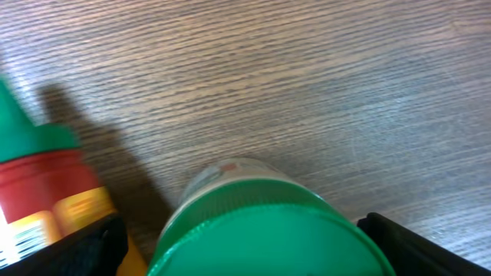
Q: Forward distance along the tool axis, fingertips to the red plastic sauce bottle?
A: 0.8 cm
Q: What lateral and vertical jog brings the TCP onto the line toward the red plastic sauce bottle?
A: 7.6 cm to the left / 0.6 cm up
